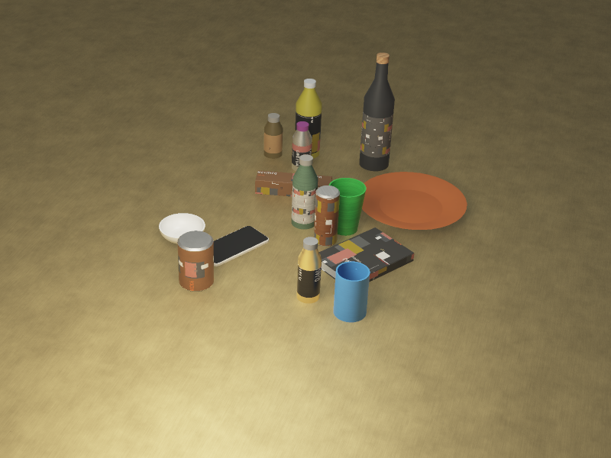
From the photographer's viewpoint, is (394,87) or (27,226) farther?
(394,87)

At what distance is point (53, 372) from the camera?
1908 mm

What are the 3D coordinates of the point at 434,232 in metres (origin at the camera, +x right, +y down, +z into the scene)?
(0.298, 0.008, 2.355)

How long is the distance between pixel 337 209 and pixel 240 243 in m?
0.229

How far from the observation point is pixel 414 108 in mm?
2883

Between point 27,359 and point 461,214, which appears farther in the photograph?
point 461,214

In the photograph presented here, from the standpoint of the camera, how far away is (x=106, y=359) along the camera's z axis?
1.944 meters

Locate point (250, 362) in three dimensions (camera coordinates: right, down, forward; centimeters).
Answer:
(-10.5, 25.7, 195.2)

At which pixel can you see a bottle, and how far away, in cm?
(310,113), 254.8 cm

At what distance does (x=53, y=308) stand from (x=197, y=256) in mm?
311

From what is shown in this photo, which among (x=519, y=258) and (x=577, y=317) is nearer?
(x=577, y=317)

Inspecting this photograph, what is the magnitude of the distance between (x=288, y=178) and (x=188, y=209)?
255mm

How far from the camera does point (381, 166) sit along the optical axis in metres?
2.576

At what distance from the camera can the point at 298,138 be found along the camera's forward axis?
251.8 centimetres

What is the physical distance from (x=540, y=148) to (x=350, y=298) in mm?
935

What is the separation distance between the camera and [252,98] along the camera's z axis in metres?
2.899

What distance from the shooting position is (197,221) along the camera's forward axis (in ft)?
7.597

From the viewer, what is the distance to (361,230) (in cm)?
235.2
